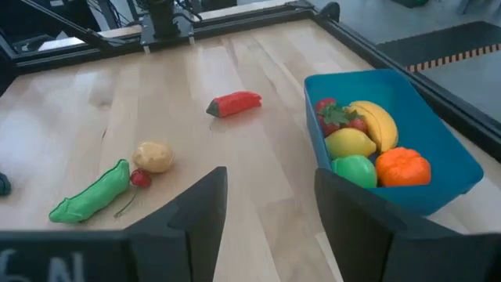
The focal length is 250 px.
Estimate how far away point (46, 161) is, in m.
0.366
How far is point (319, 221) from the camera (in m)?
0.265
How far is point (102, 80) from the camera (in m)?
0.524
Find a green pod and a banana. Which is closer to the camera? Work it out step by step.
Green pod: pixel (77, 207), depth: about 27.3 cm
Banana: pixel (383, 132), depth: about 30.6 cm
Comparison: 27.3 < 30.6
Closer: green pod
